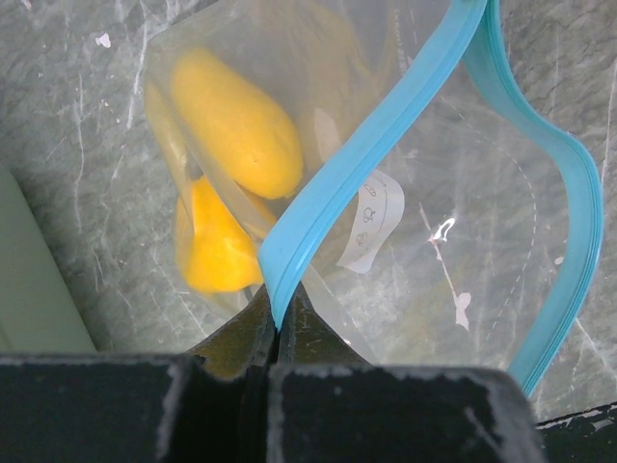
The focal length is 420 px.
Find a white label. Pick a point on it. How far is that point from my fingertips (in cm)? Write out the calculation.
Where the fingertips would meet: pixel (286, 283), depth ~ 14.9 cm
White label: pixel (357, 256), depth ~ 33.6 cm
Ahead = object depth - fingertip depth = 33.6 - 14.9 = 18.7 cm
Right of the fingertips ~ 4.9 cm
Down from the fingertips ~ 0.0 cm
Total distance = sqrt(ahead**2 + right**2 + down**2) = sqrt(18.7**2 + 4.9**2 + 0.0**2) = 19.3 cm
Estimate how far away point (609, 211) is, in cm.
31.0
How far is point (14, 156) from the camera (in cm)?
35.7
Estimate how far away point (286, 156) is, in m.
0.287
